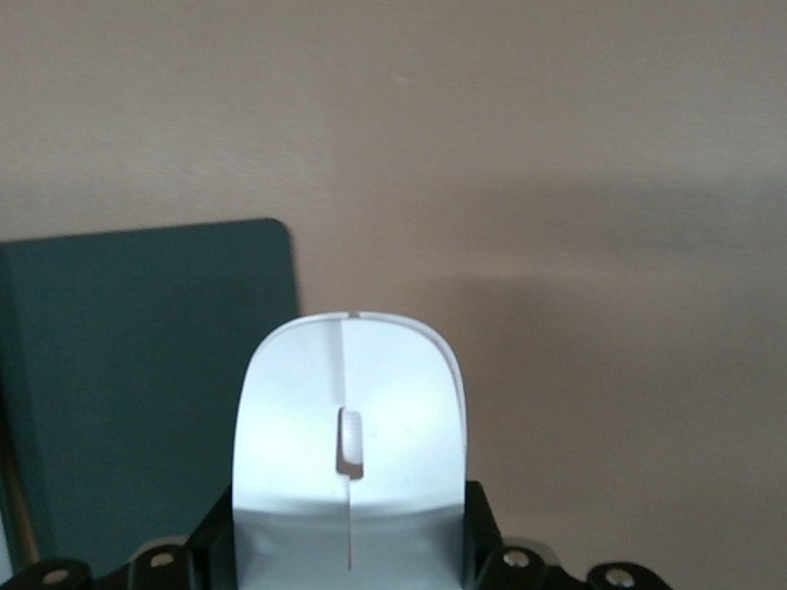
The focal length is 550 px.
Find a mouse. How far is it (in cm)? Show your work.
Position in the image: (348, 473)
Edge pixels: (233, 480), (463, 480)
Apparent span = 463 - 233 = 230 px
Real span ~ 5.5 cm
Depth = focal length * real span / apparent span = 550 * 5.5 / 230 = 13.2 cm
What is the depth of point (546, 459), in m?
0.262
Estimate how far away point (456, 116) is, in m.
0.230
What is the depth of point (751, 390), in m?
0.248
